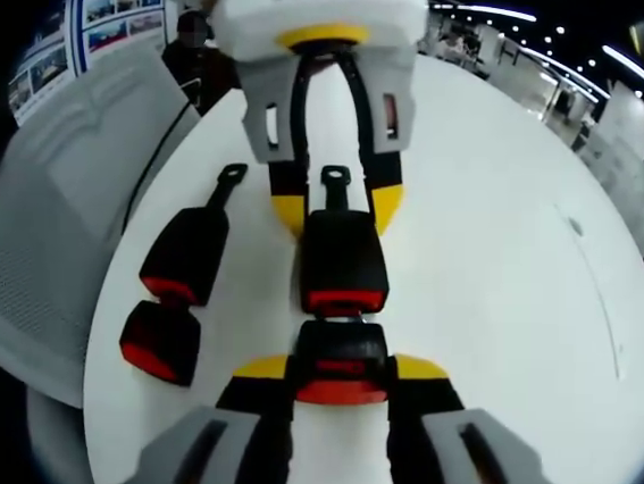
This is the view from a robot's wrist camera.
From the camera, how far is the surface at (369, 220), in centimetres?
The surface at (369, 220) sits about 15.8 centimetres away.

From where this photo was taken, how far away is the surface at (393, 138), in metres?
I'd estimate 0.118 metres.

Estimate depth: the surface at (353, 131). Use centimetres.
Looks like 29.1 centimetres.

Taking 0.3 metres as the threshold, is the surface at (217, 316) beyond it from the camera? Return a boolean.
false

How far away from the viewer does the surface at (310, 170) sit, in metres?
Estimated at 0.233 metres.

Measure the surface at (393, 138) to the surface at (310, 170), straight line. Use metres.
Straight line: 0.126 metres.

